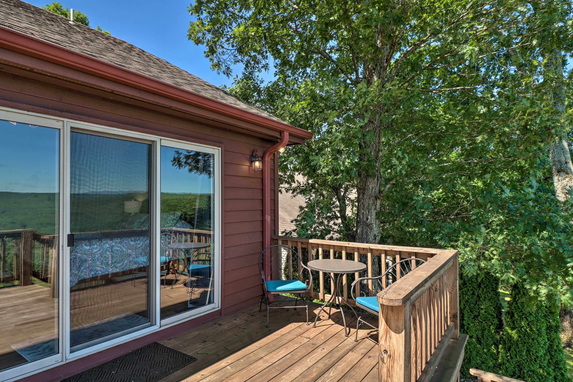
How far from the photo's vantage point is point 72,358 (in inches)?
93.9

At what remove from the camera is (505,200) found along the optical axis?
5.50m

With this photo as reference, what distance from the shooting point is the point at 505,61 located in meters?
5.72

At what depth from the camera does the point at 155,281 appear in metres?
3.01

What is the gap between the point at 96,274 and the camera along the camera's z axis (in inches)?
105

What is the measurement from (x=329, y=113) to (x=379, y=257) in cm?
415

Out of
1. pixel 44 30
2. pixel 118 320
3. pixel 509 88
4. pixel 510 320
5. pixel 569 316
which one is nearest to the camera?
pixel 44 30

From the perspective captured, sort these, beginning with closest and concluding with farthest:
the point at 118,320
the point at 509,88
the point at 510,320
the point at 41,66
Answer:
the point at 41,66 → the point at 118,320 → the point at 509,88 → the point at 510,320

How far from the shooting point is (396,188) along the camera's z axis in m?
6.33

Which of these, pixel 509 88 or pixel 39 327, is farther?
pixel 509 88

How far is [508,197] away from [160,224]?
5.57m

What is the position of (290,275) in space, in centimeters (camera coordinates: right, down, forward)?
(4, 117, 424)

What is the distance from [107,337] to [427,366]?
2703 mm

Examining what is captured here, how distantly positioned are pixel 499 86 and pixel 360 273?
432 centimetres

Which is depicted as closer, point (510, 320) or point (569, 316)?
point (510, 320)

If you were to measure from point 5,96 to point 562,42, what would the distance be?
6.92m

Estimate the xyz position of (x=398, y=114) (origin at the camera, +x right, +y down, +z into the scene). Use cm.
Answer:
(198, -137, 561)

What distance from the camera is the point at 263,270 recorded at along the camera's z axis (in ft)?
14.3

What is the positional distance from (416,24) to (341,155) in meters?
2.62

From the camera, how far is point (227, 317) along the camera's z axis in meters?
3.74

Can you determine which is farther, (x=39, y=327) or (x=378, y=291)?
(x=378, y=291)

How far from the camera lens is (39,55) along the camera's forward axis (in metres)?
1.95

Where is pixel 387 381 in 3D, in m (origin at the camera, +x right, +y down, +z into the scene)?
(0.56, 1.08, 1.79)
